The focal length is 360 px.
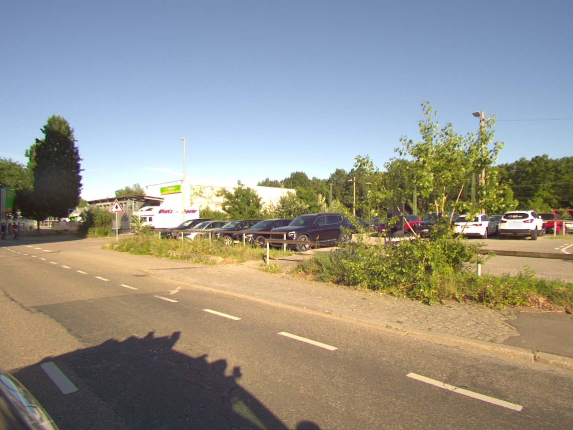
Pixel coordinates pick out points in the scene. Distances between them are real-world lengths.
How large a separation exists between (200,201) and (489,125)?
54.8m

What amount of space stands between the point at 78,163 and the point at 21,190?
81.7 feet

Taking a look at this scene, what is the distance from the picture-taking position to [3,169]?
204 feet

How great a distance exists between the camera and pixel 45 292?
9.26 metres

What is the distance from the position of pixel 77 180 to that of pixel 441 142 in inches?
1986

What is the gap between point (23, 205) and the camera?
53.5 meters

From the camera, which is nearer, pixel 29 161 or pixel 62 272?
pixel 62 272

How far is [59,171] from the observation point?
45.2 m

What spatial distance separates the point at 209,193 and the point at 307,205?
77.8ft

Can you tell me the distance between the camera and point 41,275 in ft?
42.4

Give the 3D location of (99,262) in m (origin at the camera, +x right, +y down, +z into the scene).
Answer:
(-8.85, 2.17, 17.37)

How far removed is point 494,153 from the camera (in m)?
7.00

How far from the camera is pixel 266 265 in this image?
12481 mm

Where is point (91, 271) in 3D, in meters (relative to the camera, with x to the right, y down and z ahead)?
(-7.44, 2.11, 13.99)

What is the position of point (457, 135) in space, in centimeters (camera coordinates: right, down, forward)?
(374, -168, 763)

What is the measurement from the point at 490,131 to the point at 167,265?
12.3 m

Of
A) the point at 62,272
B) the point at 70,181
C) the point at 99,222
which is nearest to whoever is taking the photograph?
the point at 62,272

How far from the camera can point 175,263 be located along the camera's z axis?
14.5 meters

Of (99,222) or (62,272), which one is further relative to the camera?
(99,222)

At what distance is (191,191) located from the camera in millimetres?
57858

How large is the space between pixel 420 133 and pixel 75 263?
16.6 m

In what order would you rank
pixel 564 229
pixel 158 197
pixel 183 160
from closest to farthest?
pixel 564 229
pixel 183 160
pixel 158 197

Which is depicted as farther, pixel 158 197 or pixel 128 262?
pixel 158 197
